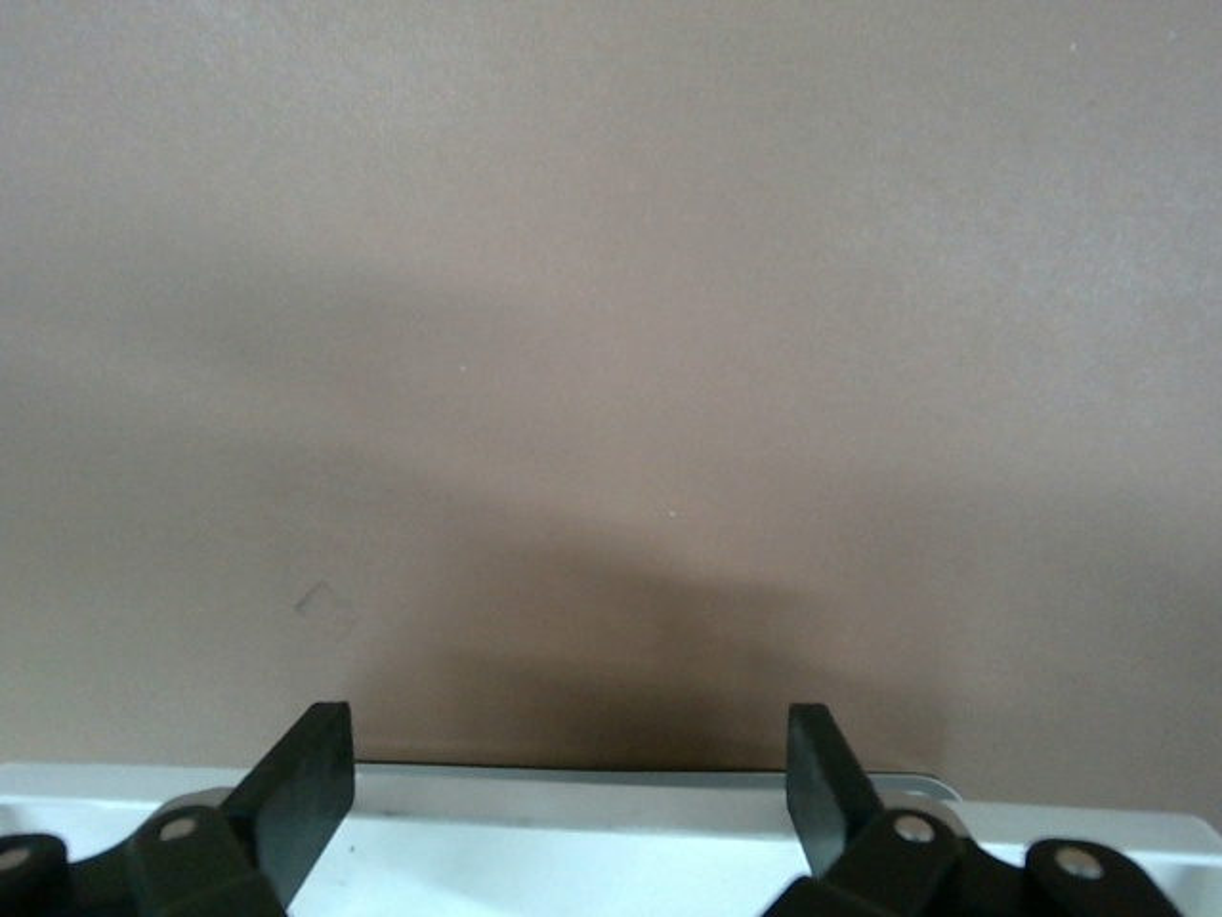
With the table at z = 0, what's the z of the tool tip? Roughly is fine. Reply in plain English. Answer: I'd estimate 132 mm.
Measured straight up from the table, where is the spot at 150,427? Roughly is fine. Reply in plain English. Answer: Its height is 0 mm.
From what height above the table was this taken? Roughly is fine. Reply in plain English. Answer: It's 274 mm up.
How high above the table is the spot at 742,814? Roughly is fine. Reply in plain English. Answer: It's 122 mm up.
